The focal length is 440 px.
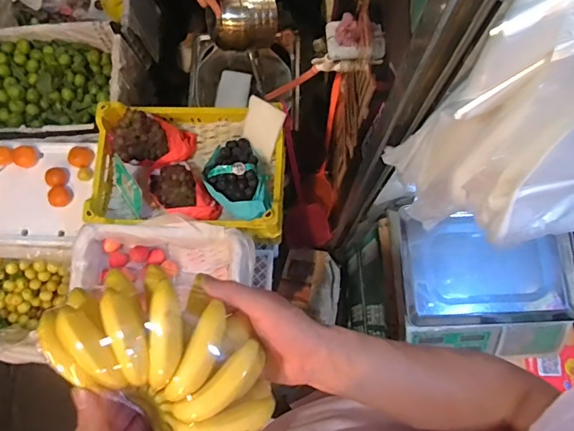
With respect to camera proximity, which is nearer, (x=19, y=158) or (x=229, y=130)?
(x=229, y=130)

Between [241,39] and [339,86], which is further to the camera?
[339,86]

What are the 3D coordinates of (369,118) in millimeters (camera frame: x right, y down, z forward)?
(167, -198, 905)

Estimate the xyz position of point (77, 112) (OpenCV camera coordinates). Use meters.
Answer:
(-0.643, -0.314, 1.358)

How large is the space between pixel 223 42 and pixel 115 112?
0.33 meters

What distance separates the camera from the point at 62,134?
4.127 ft

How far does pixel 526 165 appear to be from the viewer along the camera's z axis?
14.87 inches

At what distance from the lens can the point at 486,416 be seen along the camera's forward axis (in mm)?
419

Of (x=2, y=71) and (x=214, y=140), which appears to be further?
(x=2, y=71)

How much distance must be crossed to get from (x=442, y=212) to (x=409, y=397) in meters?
0.24

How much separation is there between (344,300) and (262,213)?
2.179 ft

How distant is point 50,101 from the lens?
136.7 cm

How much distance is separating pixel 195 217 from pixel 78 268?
293 mm

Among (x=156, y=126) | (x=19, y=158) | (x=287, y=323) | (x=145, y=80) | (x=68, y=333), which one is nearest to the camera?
(x=68, y=333)

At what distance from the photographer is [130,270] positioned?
111.1 centimetres

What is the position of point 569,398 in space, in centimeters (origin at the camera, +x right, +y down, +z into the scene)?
(23.7, 15.4, 37.2)

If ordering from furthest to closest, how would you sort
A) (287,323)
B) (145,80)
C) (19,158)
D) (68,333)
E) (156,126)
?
(145,80), (19,158), (156,126), (287,323), (68,333)

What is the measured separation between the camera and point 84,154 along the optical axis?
1.24 meters

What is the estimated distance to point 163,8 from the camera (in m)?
1.55

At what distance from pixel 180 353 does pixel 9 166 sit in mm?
1166

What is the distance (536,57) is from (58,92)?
1.39m

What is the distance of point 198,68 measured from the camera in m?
1.48

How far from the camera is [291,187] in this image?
1456 millimetres
